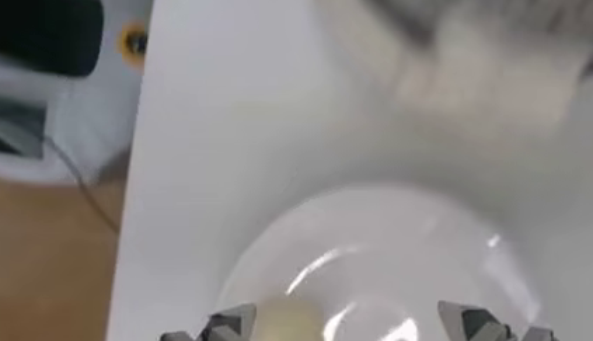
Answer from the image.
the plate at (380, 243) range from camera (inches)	16.7
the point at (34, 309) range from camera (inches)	46.0
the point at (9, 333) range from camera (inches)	45.8
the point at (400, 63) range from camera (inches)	14.0
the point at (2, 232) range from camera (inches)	46.5
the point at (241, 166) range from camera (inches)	17.0
